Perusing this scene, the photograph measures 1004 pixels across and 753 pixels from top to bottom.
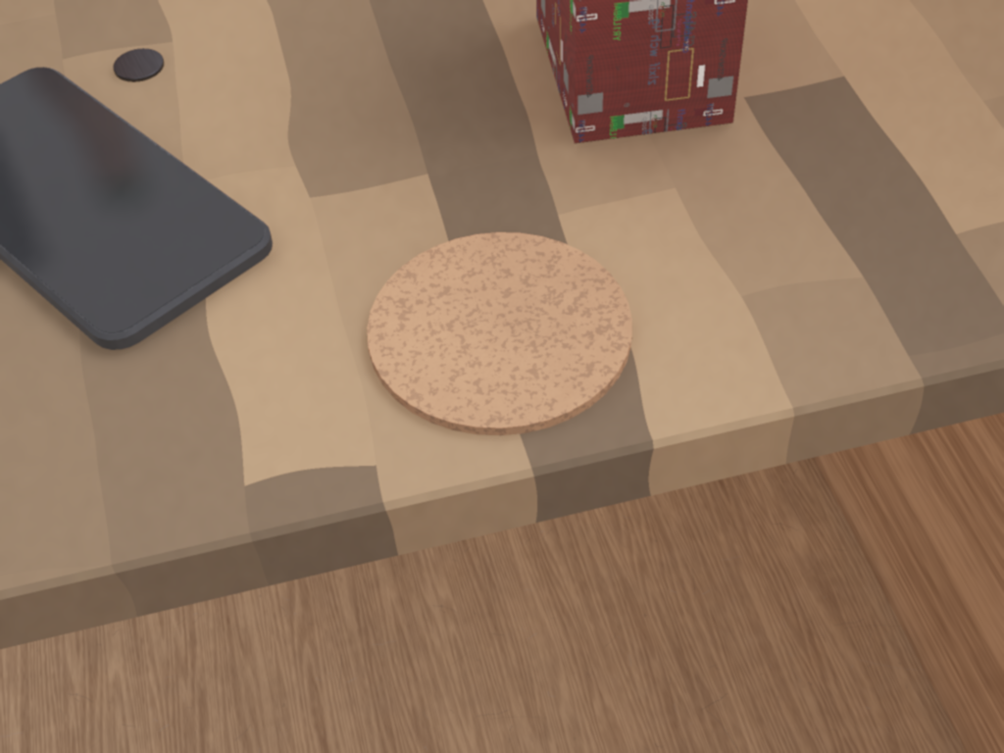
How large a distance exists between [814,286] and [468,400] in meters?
0.131

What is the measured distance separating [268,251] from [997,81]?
29.9cm

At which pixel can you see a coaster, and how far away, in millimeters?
(499, 333), 458 millimeters

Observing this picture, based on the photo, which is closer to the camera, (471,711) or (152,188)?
(152,188)

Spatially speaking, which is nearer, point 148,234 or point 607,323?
point 607,323

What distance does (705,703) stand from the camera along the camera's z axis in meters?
1.206

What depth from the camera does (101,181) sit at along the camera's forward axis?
0.510m

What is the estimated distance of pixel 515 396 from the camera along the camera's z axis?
0.440 m

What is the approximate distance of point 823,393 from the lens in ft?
1.448

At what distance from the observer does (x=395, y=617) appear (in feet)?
4.181

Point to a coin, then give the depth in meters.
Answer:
(138, 65), 0.567 meters

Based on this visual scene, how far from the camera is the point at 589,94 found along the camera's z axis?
0.510m

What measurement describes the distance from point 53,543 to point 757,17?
36.1cm

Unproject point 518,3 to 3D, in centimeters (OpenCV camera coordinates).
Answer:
(0.7, -16.4, 59.0)

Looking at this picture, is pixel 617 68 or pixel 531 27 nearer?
pixel 617 68

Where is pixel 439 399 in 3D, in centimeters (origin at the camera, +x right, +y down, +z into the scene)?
(-2.0, 0.8, 44.0)

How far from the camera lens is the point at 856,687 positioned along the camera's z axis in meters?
1.211

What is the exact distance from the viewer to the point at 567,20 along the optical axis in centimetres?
50.1

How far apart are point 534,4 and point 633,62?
0.105m
